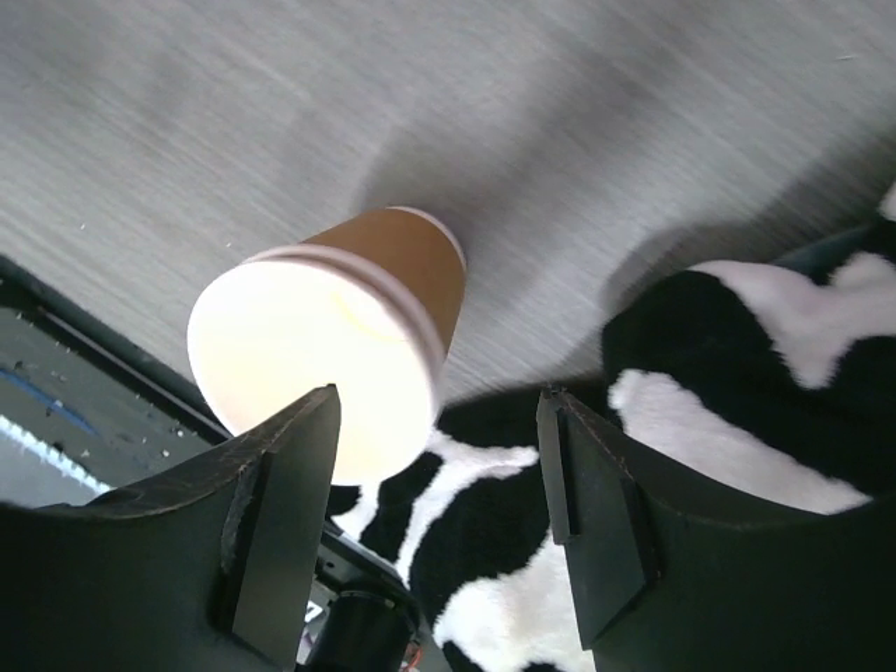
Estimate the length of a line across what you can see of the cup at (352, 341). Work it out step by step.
Real size ≈ 8.0 cm
Endpoints: (193, 307), (442, 361)
Size in the image = sqrt((442 - 193)^2 + (361 - 307)^2) = 255 px
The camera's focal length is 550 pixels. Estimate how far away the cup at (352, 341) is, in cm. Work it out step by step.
Distance from the camera = focal length * real size / size in the image = 550 * 8.0 / 255 = 17.3 cm
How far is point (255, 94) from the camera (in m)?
0.25
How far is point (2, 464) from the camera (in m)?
0.45
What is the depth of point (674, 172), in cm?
22.0
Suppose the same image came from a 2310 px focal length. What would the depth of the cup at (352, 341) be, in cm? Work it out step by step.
Distance from the camera = focal length * real size / size in the image = 2310 * 8.0 / 255 = 72.5 cm
